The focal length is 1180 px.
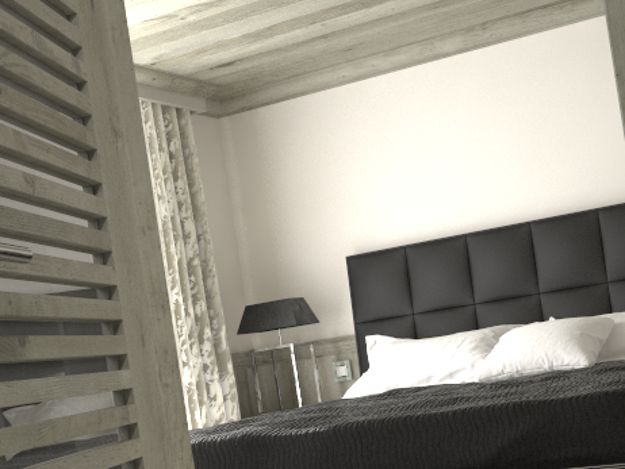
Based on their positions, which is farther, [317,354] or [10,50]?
[317,354]

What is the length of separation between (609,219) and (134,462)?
4.77 m

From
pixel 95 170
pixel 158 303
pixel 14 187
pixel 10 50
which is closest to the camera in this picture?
pixel 14 187

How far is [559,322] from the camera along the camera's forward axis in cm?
591

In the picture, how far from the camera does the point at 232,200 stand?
7.85 m

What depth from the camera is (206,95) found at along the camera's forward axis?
24.2 ft

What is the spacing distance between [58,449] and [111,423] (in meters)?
0.21

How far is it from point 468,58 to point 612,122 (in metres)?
0.96

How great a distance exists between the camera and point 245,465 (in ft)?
14.3

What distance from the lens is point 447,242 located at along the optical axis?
7001 millimetres

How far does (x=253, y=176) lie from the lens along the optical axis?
25.5 ft

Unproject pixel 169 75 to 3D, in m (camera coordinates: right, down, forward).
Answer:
(-0.82, -0.91, 6.96)

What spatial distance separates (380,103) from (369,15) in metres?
1.02

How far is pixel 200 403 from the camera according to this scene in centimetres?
693

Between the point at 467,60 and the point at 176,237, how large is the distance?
2.02 meters

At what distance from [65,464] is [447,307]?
5.26 meters

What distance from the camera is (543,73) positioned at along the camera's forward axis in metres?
6.85

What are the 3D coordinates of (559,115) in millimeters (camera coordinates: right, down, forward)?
(1418, -677, 6801)

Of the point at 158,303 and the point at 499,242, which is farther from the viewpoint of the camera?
the point at 499,242

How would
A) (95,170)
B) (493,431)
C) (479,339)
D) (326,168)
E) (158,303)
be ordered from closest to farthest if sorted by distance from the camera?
(95,170), (158,303), (493,431), (479,339), (326,168)

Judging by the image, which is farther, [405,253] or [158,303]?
[405,253]

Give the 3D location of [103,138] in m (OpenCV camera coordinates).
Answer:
(-0.40, -0.18, 2.34)

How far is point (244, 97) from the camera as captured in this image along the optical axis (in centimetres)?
771
